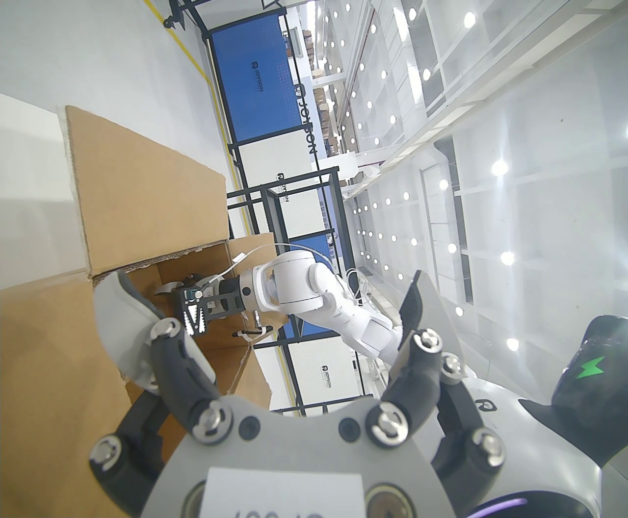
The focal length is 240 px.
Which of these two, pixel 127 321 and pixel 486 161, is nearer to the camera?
pixel 127 321

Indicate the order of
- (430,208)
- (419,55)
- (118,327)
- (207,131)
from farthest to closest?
(430,208) > (419,55) > (207,131) > (118,327)

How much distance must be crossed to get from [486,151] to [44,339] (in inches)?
196.79

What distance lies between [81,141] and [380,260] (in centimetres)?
710.3

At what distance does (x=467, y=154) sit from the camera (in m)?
3.921

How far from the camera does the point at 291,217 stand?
10.163ft

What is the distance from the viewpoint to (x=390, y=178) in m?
6.082

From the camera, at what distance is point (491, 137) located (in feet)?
11.298

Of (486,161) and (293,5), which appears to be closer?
(293,5)

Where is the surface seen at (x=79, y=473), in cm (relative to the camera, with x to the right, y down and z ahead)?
(-12.5, 11.9, 11.5)

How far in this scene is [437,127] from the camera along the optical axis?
4.010 meters

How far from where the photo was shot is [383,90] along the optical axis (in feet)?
16.131

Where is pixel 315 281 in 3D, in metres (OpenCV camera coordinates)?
(0.024, 0.029, 0.369)

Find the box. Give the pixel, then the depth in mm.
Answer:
(146, 205), 215 mm

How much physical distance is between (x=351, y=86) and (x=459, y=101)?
3068 millimetres

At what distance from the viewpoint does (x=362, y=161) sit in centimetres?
557.5

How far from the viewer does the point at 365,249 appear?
6992 mm

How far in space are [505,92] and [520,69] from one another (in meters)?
0.346
